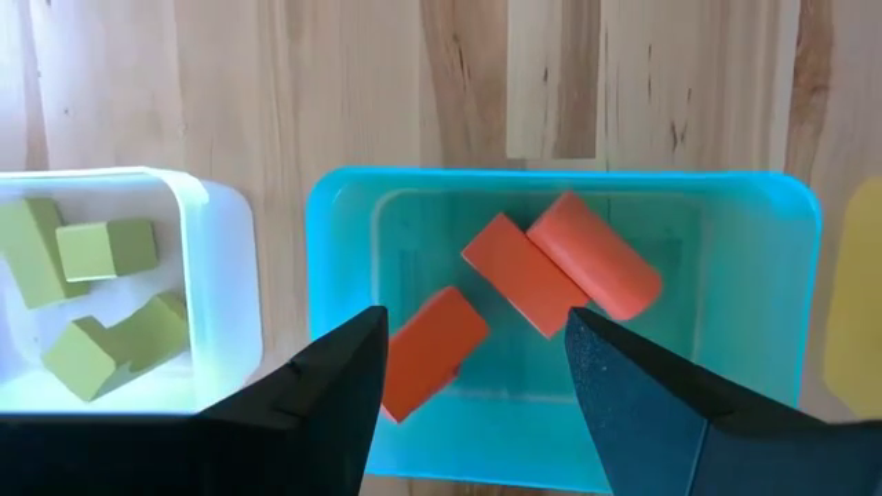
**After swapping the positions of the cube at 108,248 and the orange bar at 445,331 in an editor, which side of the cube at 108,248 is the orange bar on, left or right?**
Left.

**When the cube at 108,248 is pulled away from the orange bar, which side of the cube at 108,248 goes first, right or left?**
Left.

